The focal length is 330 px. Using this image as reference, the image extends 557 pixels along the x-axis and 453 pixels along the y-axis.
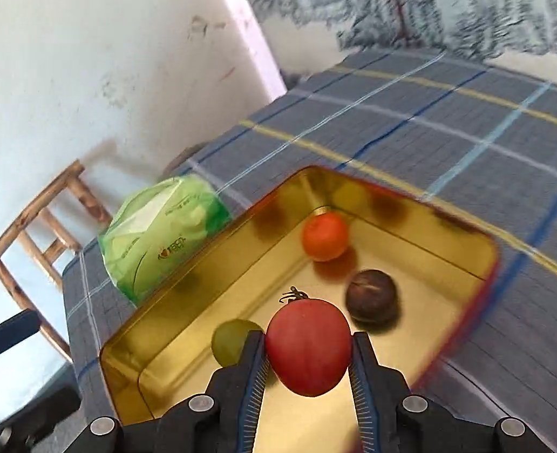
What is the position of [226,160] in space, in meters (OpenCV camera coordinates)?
(-0.072, -0.092, 0.453)

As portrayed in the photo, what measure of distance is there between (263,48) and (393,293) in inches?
39.32

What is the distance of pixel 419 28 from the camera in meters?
0.569

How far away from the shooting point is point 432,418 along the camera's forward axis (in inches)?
2.50

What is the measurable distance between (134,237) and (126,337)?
98 millimetres

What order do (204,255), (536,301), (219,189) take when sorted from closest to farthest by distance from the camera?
(536,301) → (204,255) → (219,189)

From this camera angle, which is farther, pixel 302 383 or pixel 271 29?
pixel 271 29

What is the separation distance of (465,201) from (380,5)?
577 mm

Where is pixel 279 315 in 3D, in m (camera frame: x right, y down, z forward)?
(0.000, 0.031, 0.114)

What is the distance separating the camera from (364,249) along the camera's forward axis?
0.839 feet

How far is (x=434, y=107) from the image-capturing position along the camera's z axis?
374mm

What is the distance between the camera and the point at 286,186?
0.898ft

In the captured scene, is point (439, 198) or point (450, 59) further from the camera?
point (450, 59)

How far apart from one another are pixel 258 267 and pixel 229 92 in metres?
0.906

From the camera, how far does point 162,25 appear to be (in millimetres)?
820

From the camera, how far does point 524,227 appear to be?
21.1 cm

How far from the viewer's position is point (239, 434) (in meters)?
0.066

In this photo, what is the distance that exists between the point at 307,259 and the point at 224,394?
195mm

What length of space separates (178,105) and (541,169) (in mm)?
964

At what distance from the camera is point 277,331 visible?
110mm

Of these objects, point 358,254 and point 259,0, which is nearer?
point 358,254

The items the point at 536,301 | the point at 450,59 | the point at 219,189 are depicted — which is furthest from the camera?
the point at 450,59

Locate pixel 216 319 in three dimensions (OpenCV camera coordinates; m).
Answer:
(-0.051, 0.075, 0.259)
